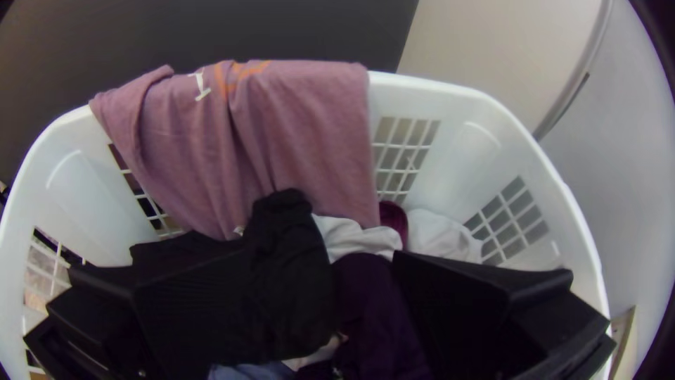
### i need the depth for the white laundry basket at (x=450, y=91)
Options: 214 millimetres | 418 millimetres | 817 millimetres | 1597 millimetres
214 millimetres

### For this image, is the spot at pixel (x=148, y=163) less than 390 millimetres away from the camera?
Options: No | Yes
Yes

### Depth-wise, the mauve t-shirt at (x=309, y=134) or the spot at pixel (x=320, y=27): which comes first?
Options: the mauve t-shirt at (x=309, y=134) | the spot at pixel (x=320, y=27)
the mauve t-shirt at (x=309, y=134)

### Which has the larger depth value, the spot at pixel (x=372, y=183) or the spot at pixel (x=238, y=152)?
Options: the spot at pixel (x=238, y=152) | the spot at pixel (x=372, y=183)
the spot at pixel (x=372, y=183)

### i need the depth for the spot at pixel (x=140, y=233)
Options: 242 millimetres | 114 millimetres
242 millimetres

